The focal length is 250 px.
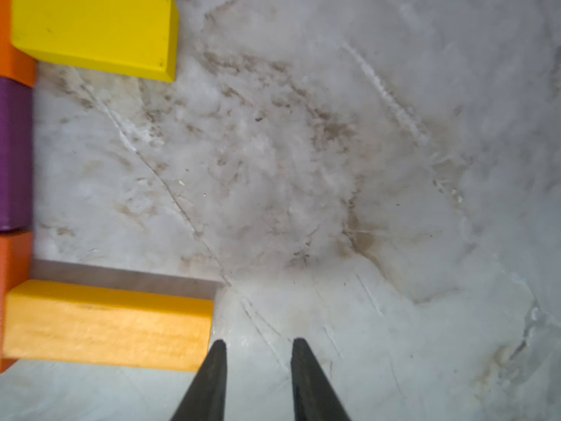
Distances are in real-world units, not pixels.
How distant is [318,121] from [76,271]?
144 millimetres

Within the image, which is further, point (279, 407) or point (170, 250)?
point (279, 407)

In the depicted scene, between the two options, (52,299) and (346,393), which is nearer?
(52,299)

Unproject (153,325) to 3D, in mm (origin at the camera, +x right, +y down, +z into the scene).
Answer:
(-61, 51, 116)

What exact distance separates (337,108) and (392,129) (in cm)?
3.4

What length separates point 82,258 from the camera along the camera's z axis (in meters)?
0.119

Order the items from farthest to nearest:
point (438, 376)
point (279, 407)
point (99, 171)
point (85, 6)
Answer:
point (438, 376)
point (279, 407)
point (99, 171)
point (85, 6)

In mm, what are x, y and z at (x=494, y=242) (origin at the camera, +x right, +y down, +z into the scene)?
(132, 19, 167)

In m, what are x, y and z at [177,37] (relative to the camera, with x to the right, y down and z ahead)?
(-0.049, -0.076, 0.114)

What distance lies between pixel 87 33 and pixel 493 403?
0.998 feet

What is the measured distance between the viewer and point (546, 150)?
16.7 centimetres

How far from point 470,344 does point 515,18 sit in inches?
7.17

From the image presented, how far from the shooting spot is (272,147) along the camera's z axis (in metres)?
0.132

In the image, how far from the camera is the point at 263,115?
0.129 m

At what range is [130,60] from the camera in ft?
0.330

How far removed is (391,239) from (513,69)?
11.4 cm

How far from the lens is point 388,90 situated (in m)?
0.141

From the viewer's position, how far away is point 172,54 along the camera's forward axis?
109mm

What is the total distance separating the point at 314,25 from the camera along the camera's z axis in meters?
0.129

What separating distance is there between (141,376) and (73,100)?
0.136 m

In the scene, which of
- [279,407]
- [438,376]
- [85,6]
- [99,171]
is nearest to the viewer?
[85,6]

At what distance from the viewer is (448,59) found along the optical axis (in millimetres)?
147
